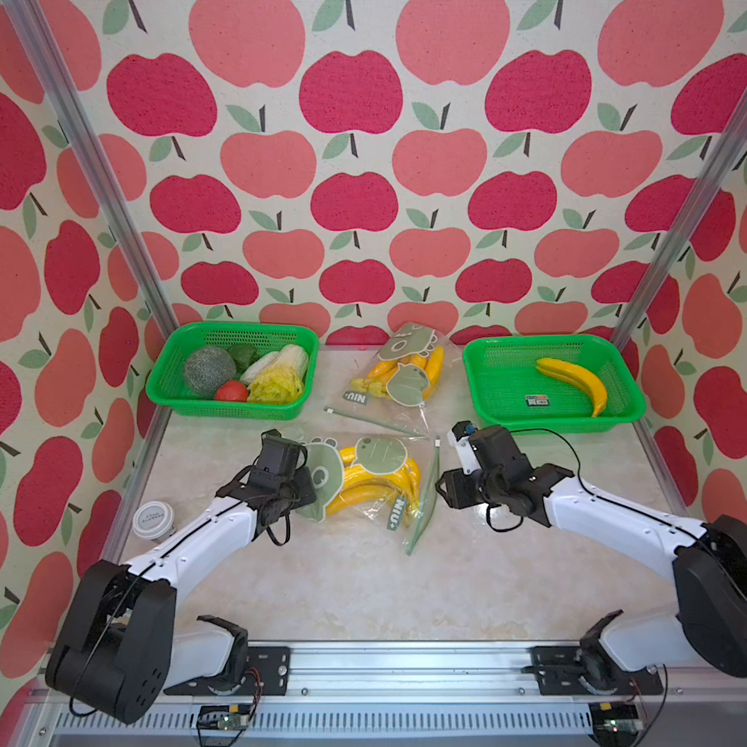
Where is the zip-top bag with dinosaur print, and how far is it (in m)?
(371, 477), 0.884 m
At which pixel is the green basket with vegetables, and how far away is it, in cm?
(230, 369), 108.0 cm
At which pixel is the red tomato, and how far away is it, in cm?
(233, 391), 105.8 cm
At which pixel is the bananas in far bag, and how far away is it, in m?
(375, 382), 1.089 m
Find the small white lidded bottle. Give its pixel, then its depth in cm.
(154, 521), 85.5 cm
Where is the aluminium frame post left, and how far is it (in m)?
(119, 204), 0.942 m
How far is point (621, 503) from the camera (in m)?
0.549
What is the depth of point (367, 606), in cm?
82.6
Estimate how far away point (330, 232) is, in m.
1.027
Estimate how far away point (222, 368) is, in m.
1.061
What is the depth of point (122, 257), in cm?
101.9
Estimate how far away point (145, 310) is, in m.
1.119
